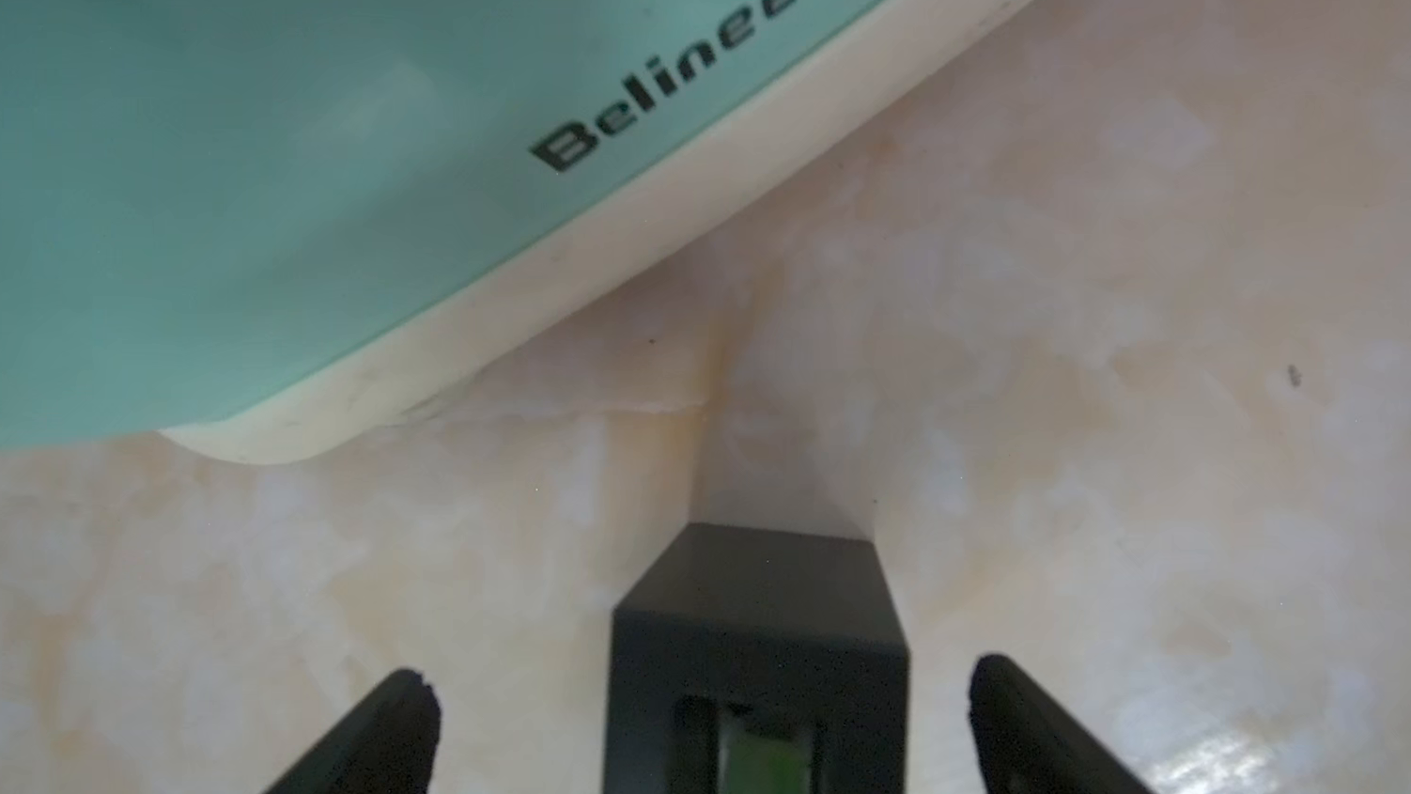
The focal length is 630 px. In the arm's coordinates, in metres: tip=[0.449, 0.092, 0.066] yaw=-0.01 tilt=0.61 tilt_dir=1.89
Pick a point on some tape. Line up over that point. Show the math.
Tape: pixel (758, 636)
Where the gripper would land: (704, 701)
Gap right in the image ≈ 0.009 m
Gap up in the image ≈ 0.011 m
Image right, in the arm's axes = (cos(yaw), sin(yaw)) = (cos(-0.01), sin(-0.01)) = (1.000, -0.010)
Image up, in the arm's axes = (-sin(yaw), cos(yaw)) = (0.010, 1.000)
Move = gap right · image right + gap up · image up = 0.009 · (1.000, -0.010) + 0.011 · (0.010, 1.000) = (0.009, 0.011) m
Target = tip + move = (0.449, 0.092) + (0.009, 0.011) = (0.458, 0.103) m
Distance to move = √(0.009² + 0.011²) = 0.014 m
Lined up before moving (within 0.02 m)? 0.014 < 0.02, so yes
